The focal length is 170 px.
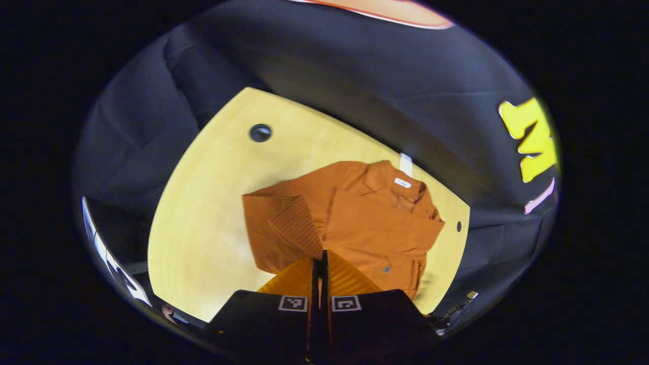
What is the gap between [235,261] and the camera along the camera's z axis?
0.855 ft

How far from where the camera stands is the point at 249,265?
10.61 inches

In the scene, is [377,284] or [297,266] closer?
[297,266]

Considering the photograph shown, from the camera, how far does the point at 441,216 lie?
0.465 metres

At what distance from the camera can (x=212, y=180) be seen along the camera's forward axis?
0.934ft

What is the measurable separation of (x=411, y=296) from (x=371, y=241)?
298mm

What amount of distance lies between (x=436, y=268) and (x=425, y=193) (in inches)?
12.75

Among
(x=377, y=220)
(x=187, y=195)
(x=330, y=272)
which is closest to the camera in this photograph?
(x=330, y=272)

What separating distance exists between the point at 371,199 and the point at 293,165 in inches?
8.08

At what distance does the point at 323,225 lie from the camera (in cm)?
33.1

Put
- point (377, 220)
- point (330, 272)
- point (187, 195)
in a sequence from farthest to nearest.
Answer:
point (377, 220) → point (187, 195) → point (330, 272)

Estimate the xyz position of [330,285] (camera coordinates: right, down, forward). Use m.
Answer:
(0.005, 0.070, 0.083)

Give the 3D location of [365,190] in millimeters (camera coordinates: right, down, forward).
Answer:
(103, 9, 378)

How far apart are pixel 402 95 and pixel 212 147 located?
39.7 cm

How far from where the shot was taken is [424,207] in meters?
0.428

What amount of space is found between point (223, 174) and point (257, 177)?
7.7 centimetres

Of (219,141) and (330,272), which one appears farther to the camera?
(219,141)

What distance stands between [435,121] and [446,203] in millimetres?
444

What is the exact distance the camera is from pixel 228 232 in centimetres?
27.3

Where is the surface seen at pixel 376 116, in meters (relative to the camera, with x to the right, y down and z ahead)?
(0.112, -0.167, 0.294)

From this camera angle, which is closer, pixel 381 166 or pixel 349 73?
pixel 349 73

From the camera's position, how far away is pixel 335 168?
370 millimetres

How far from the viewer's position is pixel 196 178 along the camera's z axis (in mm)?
271
